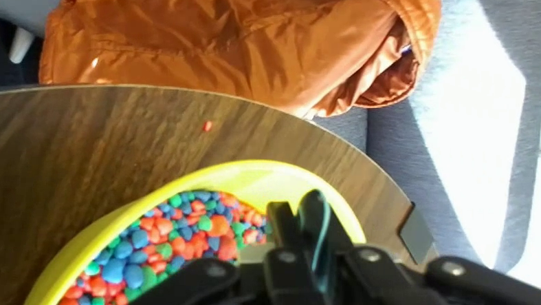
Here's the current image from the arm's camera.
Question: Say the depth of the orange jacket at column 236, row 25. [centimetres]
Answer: Estimated at 69.0 cm.

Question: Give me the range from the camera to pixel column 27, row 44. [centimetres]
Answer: Its depth is about 111.3 cm.

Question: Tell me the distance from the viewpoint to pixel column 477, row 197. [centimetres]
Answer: The camera is 160.5 cm from pixel column 477, row 197.

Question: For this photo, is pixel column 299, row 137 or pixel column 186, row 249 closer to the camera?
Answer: I'd say pixel column 186, row 249.

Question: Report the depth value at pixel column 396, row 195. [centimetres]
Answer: Close to 36.1 cm.

